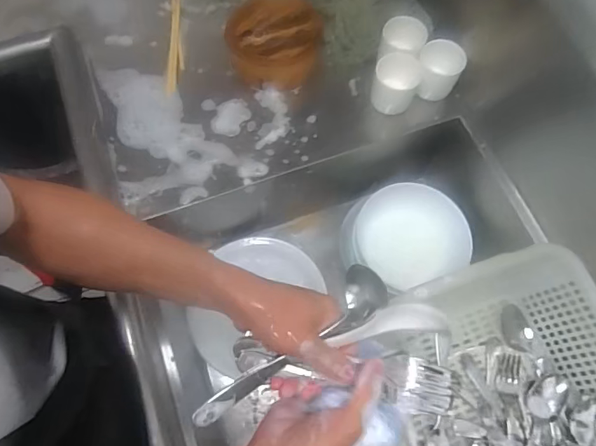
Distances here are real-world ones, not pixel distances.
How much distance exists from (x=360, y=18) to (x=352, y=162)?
24.0cm

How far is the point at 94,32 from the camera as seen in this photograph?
0.78m

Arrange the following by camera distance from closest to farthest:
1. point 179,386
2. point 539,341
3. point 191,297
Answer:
point 191,297 < point 179,386 < point 539,341

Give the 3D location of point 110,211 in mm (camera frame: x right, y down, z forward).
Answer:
(-172, -10, 414)

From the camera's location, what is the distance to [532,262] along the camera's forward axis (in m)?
0.59

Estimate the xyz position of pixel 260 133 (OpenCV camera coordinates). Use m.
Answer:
(-0.059, -0.137, 0.699)

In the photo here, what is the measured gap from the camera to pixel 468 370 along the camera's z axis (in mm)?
636

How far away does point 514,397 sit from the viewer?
0.62 meters

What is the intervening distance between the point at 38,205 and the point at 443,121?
581 millimetres

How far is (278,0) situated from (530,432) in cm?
72.9

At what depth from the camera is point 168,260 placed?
39.6 cm

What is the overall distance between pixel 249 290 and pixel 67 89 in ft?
1.50

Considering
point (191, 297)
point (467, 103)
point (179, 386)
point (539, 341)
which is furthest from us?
point (467, 103)

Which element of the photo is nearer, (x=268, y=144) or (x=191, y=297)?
(x=191, y=297)

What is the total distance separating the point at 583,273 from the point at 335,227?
39.9 cm

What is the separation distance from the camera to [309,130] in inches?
27.56

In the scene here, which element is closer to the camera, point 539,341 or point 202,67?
point 539,341

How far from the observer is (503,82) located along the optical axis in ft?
2.20

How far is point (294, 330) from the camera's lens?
15.33 inches

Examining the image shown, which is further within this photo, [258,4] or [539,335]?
[258,4]

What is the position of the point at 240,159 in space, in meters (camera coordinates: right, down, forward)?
(-0.087, -0.096, 0.682)

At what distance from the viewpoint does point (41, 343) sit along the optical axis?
0.37m

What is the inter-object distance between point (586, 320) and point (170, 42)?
753 mm
